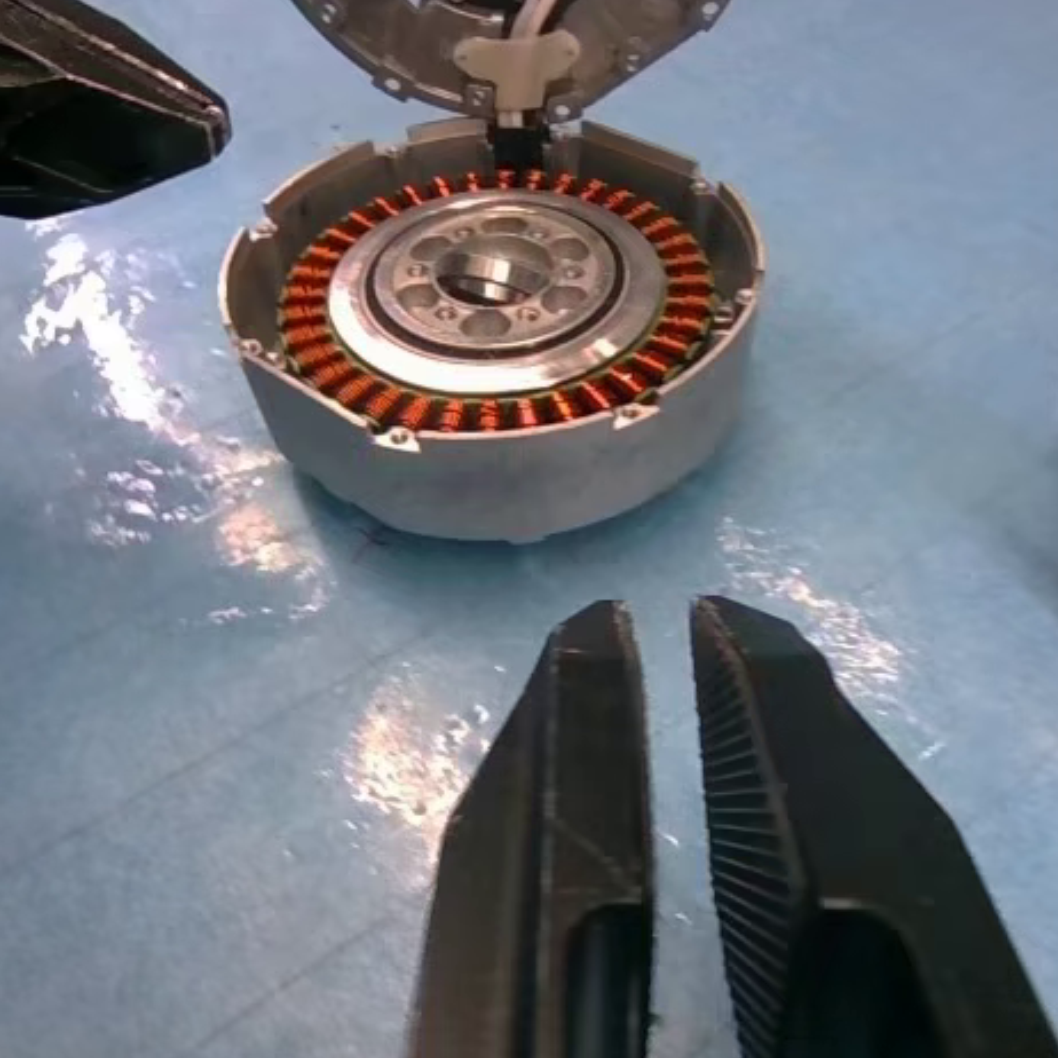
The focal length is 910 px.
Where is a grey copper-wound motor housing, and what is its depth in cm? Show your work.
Position in the image: (488, 319)
Opposite edges: (227, 259), (763, 259)
Size in the image = 763 - 227 = 536 px
Actual size ≈ 9.7 cm
Distance from the camera = focal length · actual size / size in the image = 910 · 9.7 / 536 = 16.5 cm
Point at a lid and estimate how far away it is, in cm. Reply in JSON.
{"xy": [459, 44], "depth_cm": 17.9}
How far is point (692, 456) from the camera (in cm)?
15.6
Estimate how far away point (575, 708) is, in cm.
7.5
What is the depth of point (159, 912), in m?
0.128
